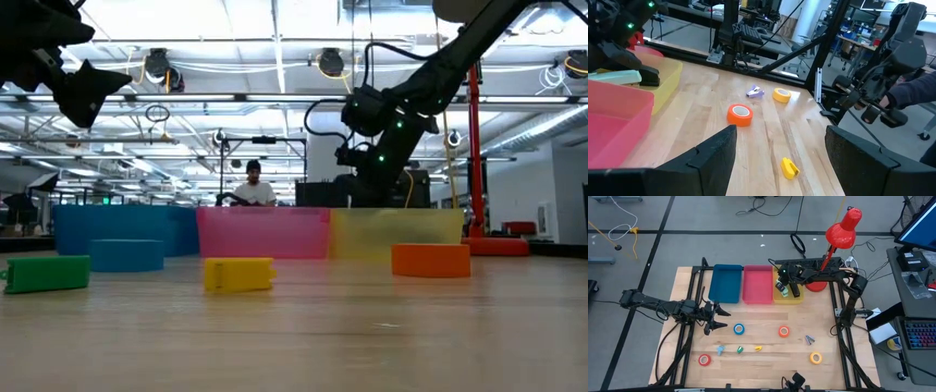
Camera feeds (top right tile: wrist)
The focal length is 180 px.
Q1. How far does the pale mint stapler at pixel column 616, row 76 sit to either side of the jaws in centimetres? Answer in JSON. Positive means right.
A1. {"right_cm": -31.2}

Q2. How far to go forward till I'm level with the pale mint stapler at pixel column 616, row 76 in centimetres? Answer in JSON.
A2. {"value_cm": 25.2}

